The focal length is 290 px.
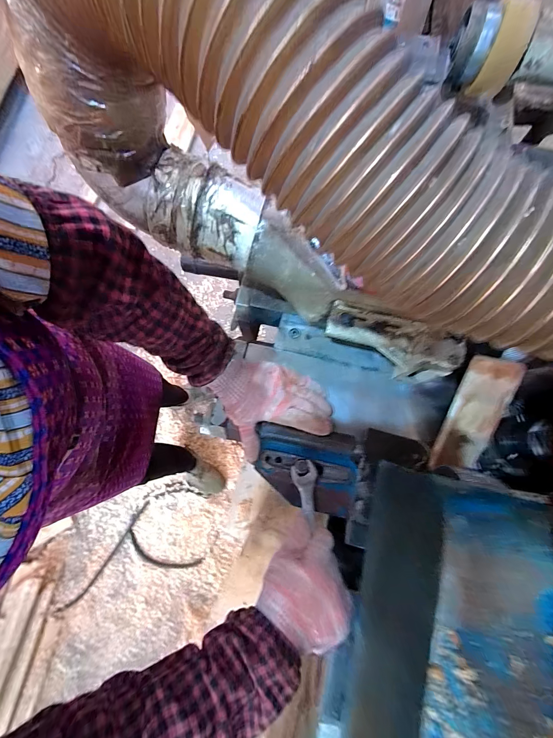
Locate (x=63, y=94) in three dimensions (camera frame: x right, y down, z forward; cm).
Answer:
(-18.8, -24.2, 25.2)

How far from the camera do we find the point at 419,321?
0.357 m

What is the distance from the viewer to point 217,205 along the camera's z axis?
33.9cm

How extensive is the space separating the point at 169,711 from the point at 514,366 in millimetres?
470

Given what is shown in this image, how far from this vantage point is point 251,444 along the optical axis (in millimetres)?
394

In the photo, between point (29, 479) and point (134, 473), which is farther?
point (134, 473)

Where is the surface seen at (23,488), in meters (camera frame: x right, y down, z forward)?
(-0.161, 0.076, 0.182)

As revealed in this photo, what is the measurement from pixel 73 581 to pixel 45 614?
5.00 inches

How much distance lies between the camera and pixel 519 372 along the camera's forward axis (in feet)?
1.059

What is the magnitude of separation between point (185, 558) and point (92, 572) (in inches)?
13.77

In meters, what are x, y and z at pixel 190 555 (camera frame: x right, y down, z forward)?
(-0.331, 0.717, 1.097)

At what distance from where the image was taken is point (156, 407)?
0.767 meters

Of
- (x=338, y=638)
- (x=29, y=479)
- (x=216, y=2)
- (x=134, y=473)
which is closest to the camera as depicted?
(x=216, y=2)

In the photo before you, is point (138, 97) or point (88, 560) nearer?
point (138, 97)

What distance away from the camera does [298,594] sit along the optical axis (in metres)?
0.301

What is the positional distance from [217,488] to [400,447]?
92.9cm

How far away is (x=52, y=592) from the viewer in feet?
3.470

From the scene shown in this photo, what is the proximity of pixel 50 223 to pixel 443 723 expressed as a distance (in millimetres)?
419

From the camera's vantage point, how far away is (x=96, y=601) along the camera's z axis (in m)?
1.058

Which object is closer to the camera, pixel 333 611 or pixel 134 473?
pixel 333 611

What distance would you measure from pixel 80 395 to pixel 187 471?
2.742 feet

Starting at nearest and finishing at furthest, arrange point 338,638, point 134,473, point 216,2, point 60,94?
point 216,2
point 60,94
point 338,638
point 134,473

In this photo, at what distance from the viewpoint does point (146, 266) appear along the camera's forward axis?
253 mm
